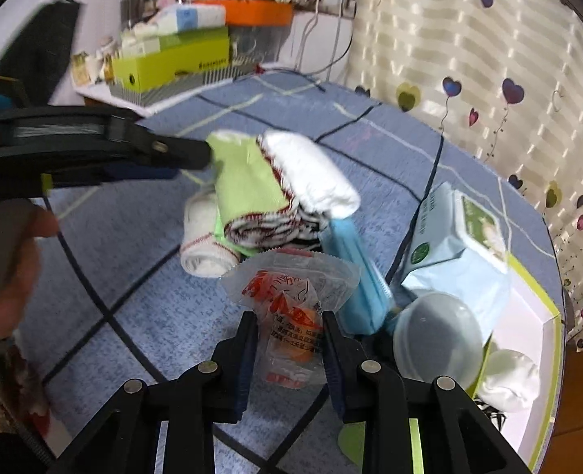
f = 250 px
whether the surface at (341, 65) is farther from the viewer than the blue cloth at (132, 303)
Answer yes or no.
yes
If I'm looking through this camera, how far away is the surface at (152, 328)?
15.8 centimetres
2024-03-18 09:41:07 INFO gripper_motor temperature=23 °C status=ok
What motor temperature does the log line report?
23 °C
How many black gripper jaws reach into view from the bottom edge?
There are two black gripper jaws.
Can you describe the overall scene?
A gripper is held over a surface covered with a blue-grey cloth patterned with crossing dark lines. Assorted soft packets and wrappers are grouped in the middle, beside a shiny rounded silver object. A pale backdrop decorated with colourful hearts is behind them.
I'm trying to tell which is farther from the camera, the surface at (284, 432) or the surface at (446, 163).
the surface at (446, 163)
What depth would a depth sensor at the camera report for the surface at (128, 143)?
8.0 centimetres
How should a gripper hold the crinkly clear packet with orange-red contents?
Gently, without crushing it
